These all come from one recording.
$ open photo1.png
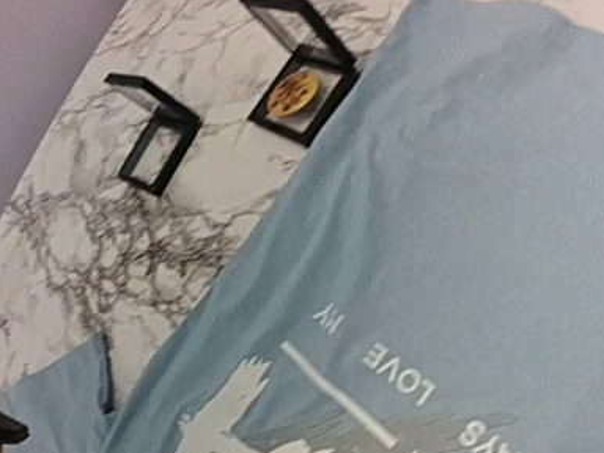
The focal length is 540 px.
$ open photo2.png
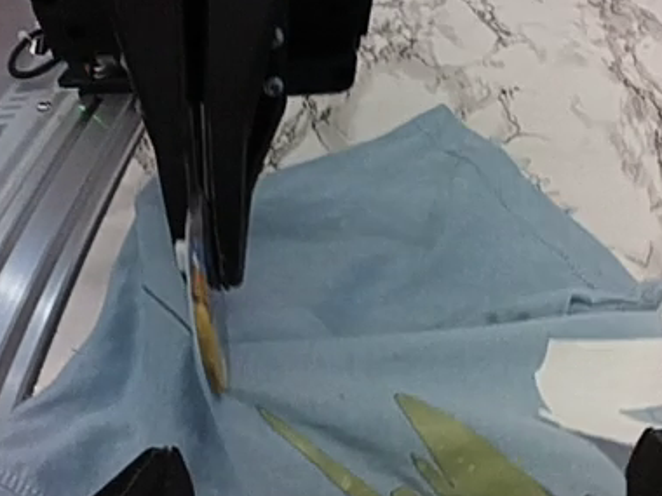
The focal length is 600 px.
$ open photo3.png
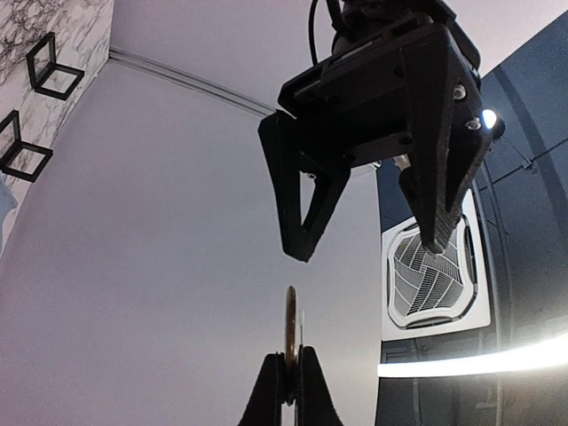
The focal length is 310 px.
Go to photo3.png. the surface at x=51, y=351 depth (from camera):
428 millimeters
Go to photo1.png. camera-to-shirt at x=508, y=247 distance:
274 millimeters
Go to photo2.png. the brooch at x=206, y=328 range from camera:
116 millimeters
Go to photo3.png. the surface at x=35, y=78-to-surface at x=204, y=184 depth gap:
377 millimeters
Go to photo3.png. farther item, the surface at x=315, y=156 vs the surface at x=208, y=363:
The surface at x=208, y=363
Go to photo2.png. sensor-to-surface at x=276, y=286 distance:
242 millimeters
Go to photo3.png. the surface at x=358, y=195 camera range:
990 millimeters
